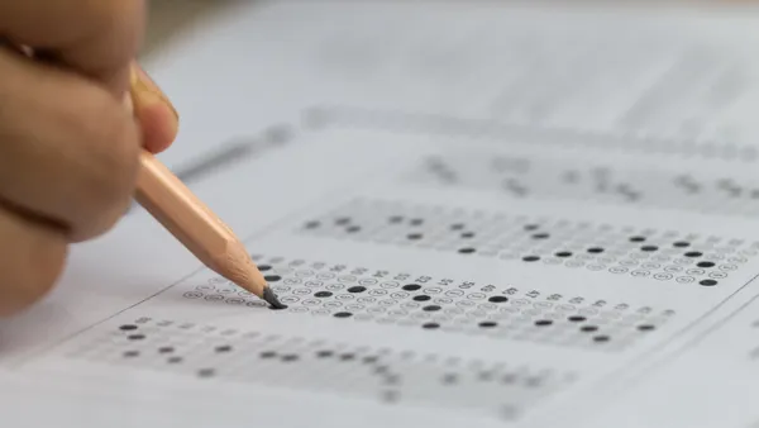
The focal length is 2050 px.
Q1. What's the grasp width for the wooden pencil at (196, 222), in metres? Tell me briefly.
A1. About 0.007 m, judging by the image.

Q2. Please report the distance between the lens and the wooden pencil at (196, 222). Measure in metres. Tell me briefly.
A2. Somewhere near 0.353 m.

